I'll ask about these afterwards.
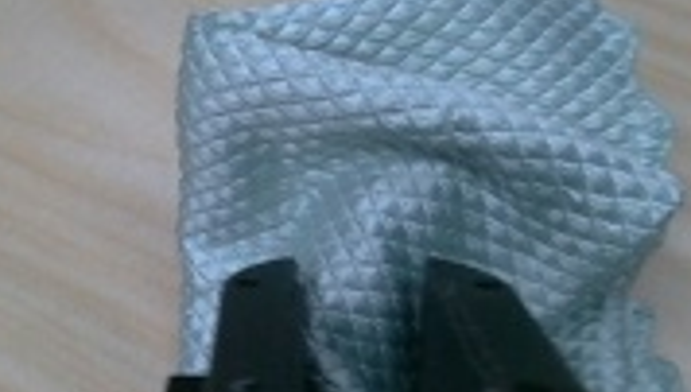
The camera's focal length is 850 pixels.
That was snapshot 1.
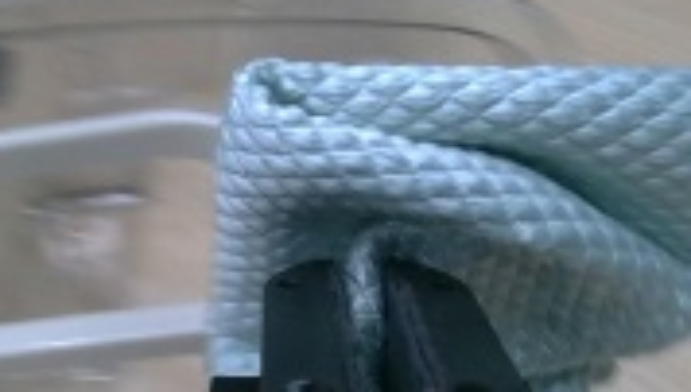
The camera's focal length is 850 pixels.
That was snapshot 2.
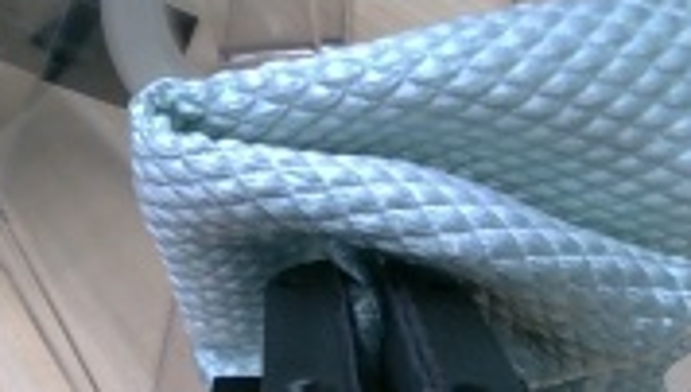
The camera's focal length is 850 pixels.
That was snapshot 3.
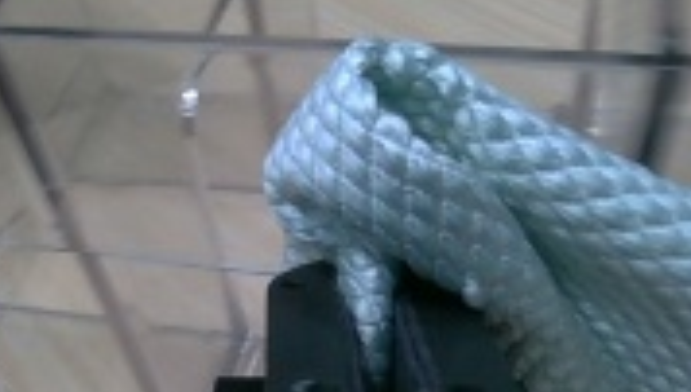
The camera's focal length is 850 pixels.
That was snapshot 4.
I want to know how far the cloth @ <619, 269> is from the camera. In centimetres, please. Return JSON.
{"estimate_cm": 9.6}
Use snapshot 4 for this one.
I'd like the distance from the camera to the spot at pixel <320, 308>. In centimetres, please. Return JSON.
{"estimate_cm": 9.3}
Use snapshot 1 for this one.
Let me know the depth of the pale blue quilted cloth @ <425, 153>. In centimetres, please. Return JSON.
{"estimate_cm": 10.0}
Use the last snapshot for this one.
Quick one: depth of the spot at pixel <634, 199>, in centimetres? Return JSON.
{"estimate_cm": 9.4}
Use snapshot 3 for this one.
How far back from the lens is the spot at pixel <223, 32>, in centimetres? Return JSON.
{"estimate_cm": 30.4}
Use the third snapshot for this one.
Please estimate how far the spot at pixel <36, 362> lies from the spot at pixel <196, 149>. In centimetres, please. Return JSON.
{"estimate_cm": 13.5}
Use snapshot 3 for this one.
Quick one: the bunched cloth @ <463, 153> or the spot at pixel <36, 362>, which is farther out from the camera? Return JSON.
{"estimate": "spot at pixel <36, 362>"}
